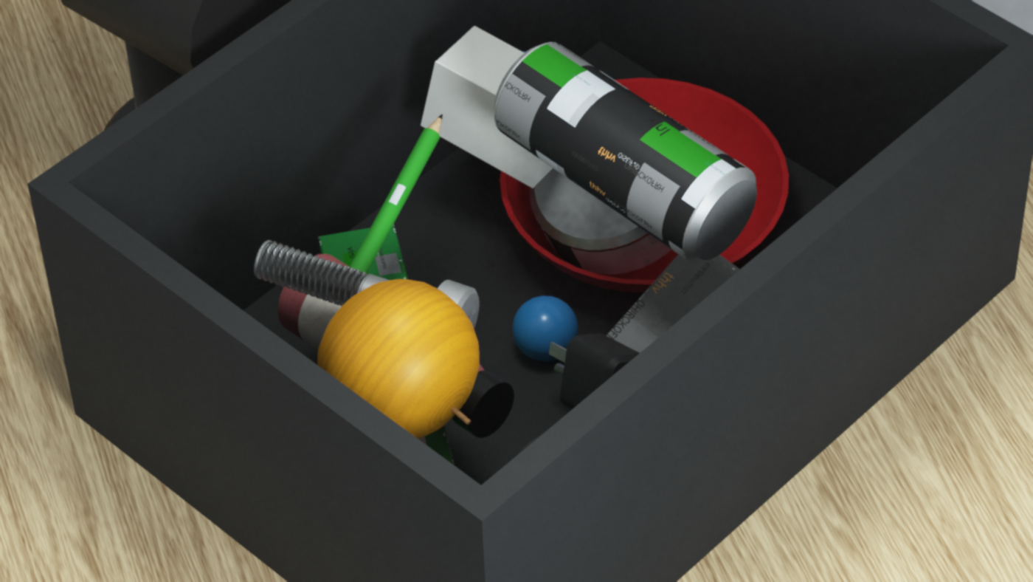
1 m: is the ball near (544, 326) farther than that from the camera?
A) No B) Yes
B

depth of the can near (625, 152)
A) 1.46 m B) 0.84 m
A

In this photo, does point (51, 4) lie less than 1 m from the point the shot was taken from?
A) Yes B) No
B

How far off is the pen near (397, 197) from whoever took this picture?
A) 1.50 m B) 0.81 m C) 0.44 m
A

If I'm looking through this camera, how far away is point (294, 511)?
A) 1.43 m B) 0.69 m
A

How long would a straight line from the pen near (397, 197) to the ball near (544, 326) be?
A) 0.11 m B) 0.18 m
A

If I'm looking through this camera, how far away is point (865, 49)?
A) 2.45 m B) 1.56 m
B

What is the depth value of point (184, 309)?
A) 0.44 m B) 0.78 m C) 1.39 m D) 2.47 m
C

